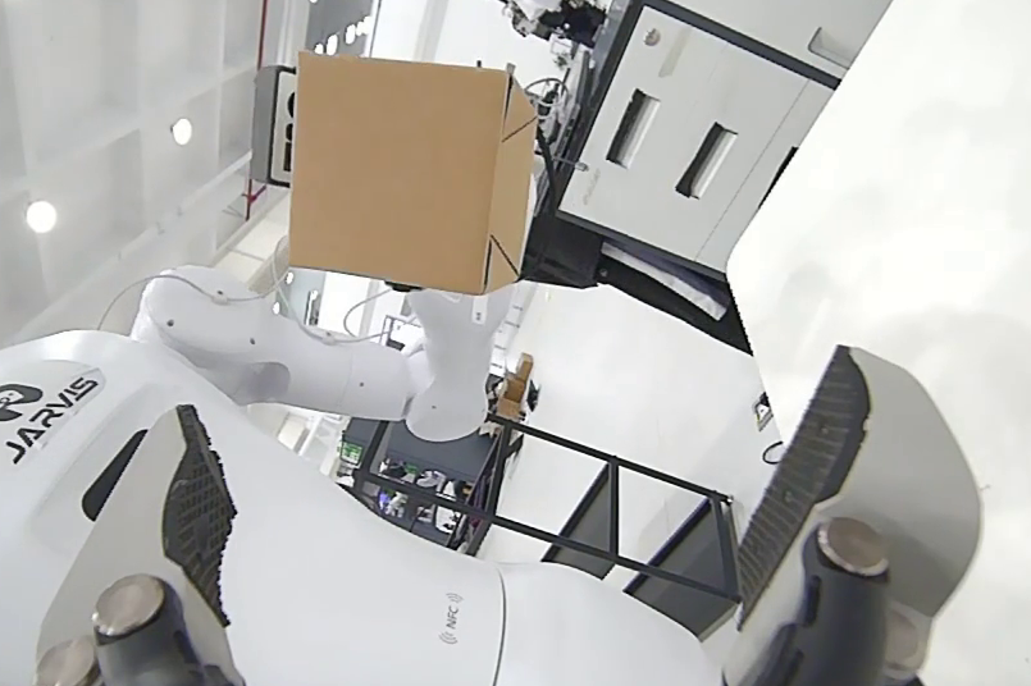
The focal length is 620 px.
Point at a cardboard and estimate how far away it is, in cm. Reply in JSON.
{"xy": [409, 156], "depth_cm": 22.5}
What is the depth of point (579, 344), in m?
4.941
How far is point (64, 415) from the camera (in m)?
0.349
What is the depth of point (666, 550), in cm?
226.3
